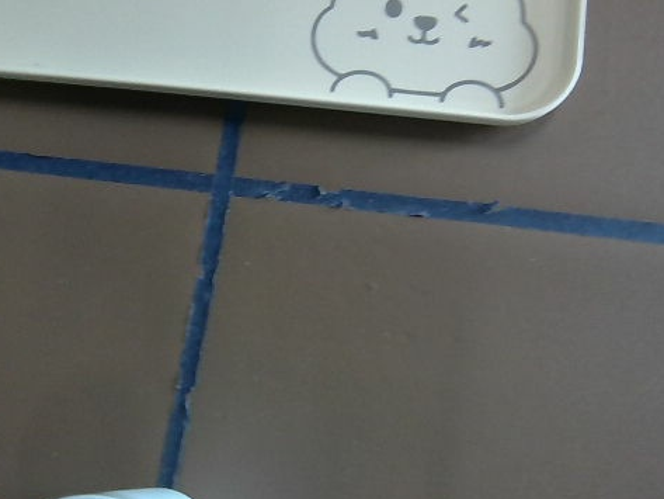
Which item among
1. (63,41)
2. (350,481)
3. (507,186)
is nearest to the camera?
(350,481)

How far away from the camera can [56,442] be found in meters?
0.302

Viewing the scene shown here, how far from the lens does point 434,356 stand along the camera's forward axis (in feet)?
0.990

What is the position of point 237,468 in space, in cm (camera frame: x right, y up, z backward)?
(-4.3, -10.1, -29.6)

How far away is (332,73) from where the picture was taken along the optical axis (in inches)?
12.92

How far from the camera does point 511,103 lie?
0.321 m

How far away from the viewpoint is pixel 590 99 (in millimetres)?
321

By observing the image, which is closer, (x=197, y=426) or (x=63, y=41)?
(x=197, y=426)

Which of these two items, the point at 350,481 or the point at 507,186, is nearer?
the point at 350,481

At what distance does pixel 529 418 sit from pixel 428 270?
0.081 m

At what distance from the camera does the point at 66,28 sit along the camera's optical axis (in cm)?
33.9

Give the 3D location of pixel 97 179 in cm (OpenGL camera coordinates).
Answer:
(-11.8, 3.5, -32.5)

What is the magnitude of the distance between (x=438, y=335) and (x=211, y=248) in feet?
0.383

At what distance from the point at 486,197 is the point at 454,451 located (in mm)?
120

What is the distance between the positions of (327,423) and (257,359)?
44 millimetres

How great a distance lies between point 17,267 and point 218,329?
0.106 meters

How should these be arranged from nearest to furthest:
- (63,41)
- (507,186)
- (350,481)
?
1. (350,481)
2. (507,186)
3. (63,41)

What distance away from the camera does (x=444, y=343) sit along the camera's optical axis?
11.92 inches

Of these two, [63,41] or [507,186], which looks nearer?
[507,186]

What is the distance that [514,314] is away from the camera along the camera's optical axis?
0.304m

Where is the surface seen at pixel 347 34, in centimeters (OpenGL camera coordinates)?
(0.8, 10.9, -33.2)

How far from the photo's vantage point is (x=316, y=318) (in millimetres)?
307

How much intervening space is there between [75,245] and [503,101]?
0.223 metres
